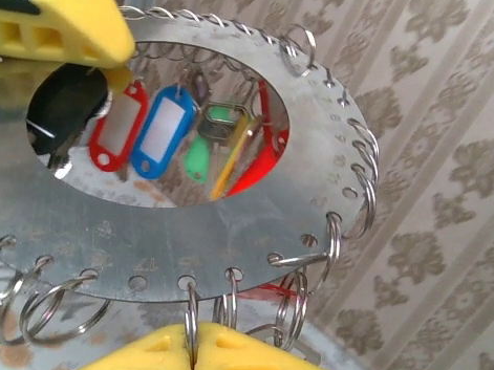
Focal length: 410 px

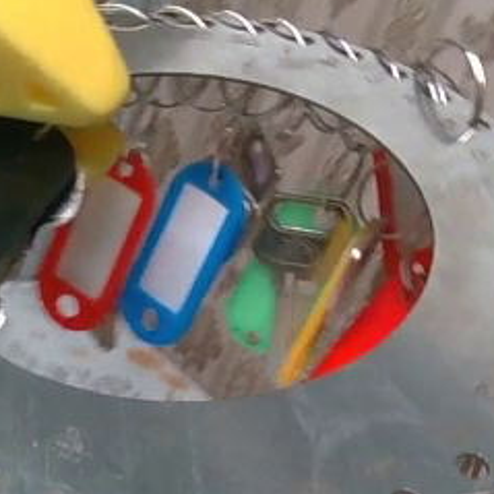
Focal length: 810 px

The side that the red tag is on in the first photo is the left.
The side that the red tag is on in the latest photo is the left.
